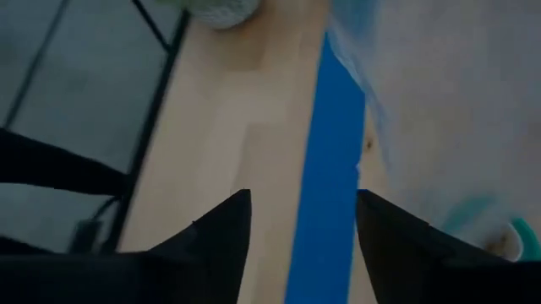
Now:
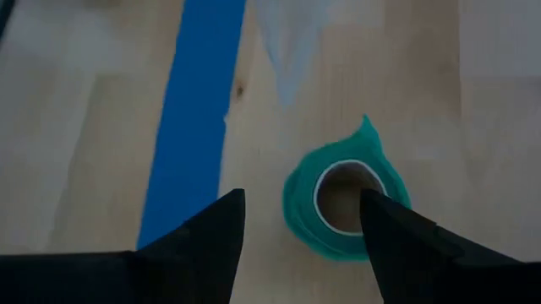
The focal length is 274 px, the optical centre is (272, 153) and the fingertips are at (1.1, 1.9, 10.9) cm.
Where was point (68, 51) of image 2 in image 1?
[221, 105]
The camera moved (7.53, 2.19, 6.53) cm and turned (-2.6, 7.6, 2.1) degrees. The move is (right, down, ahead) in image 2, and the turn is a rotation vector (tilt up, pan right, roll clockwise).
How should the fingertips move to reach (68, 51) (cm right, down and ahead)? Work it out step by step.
In image 1: (221, 105)
Lens distortion: small
Without the rotation = (221, 105) rotated by (2.6, -7.6, -2.1) degrees = (179, 93)
Shift in x = 179 - 68 = 111 px
Pixels from centre = 179 - 272 = -93 px
Depth = (focal length · move right - pixels from centre · move ahead) / shift = (274 · 7.53 - (-93) · 6.53) / 111 = (2063.22 - (-607.29)) / 111 = 2670.51 / 111 = 24.1 cm
Right of the camera ≈ -18.3 cm
Down from the camera ≈ -9.2 cm
From the fingertips = (right, down, depth) - fingertips = (-18.3, -9.2, 24.1) - (1.1, 1.9, 10.9) = (-19.4, -11.1, 13.2) cm
Between the fingers? no
